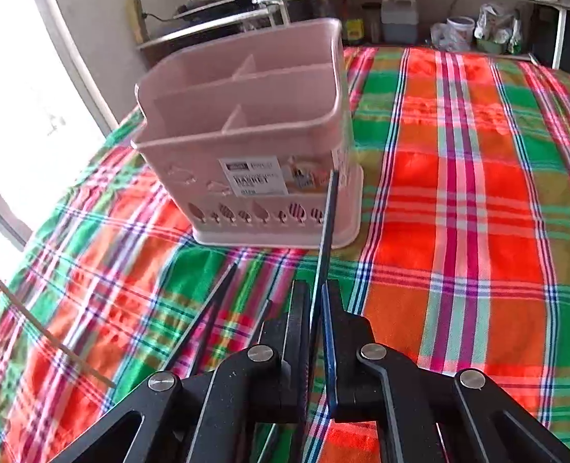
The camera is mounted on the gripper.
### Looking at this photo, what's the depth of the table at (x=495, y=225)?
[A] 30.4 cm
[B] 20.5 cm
[B]

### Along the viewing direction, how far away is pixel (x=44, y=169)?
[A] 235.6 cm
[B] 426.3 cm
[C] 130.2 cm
[A]

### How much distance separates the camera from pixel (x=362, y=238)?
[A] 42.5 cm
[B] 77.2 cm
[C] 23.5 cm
[C]

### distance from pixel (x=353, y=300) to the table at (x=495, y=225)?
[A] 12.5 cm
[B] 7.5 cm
[A]

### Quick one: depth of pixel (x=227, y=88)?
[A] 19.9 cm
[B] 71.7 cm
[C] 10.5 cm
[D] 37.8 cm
[A]

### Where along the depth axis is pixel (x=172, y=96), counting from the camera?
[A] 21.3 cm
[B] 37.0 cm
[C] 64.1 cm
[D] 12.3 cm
[A]

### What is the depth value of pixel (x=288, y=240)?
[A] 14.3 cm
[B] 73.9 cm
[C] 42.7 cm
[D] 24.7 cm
[D]

